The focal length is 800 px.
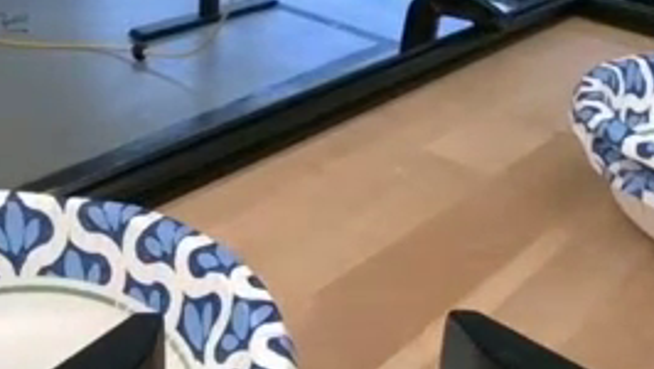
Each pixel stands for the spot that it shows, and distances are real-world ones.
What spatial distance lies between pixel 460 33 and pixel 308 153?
0.226 m

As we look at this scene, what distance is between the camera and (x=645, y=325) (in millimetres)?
365

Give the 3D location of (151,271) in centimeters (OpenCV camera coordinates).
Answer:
(-6.9, 3.4, 30.6)

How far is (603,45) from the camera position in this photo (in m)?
0.702

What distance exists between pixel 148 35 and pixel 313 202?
8.538ft

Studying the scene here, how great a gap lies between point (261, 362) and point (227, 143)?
0.700 feet

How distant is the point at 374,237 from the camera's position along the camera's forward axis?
15.83 inches

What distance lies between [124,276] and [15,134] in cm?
203.8

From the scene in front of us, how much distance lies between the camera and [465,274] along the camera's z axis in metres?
0.384

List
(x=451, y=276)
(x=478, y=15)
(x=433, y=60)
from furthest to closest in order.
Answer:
1. (x=478, y=15)
2. (x=433, y=60)
3. (x=451, y=276)

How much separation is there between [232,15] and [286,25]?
23.4 cm

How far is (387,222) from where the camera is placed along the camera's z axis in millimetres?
415

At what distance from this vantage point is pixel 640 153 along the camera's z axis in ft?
1.257

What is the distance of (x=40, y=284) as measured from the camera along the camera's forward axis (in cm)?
30.9

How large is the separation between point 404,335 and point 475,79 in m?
0.308

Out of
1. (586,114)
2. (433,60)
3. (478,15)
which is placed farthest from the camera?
(478,15)

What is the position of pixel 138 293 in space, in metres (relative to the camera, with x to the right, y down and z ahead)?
(-0.074, 0.043, 0.307)

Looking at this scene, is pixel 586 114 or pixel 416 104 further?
pixel 416 104

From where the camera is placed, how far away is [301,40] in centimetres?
303.9

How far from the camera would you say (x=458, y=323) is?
0.337 feet

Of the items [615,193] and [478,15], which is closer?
[615,193]

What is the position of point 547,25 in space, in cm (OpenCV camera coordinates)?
(19.1, -13.9, 73.3)
